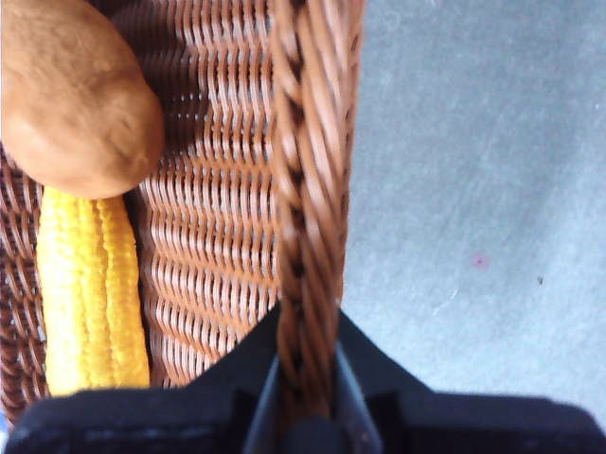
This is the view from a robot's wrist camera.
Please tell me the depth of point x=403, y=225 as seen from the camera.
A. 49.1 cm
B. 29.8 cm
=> B. 29.8 cm
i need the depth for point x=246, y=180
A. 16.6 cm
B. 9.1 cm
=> A. 16.6 cm
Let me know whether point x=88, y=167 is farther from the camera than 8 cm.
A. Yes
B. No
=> A. Yes
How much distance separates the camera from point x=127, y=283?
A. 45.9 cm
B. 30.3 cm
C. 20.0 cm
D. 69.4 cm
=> C. 20.0 cm
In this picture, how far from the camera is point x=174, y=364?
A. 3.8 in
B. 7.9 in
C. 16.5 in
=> B. 7.9 in
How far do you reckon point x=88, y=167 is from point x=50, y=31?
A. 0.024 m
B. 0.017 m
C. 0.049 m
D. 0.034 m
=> C. 0.049 m
